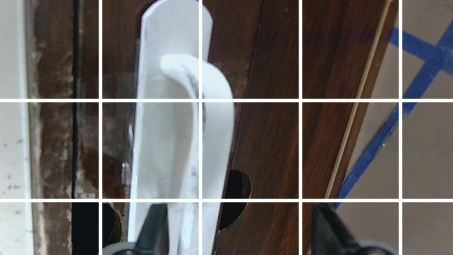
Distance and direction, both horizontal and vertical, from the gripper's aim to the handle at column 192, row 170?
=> Left: 1.8 centimetres, up: 3.1 centimetres
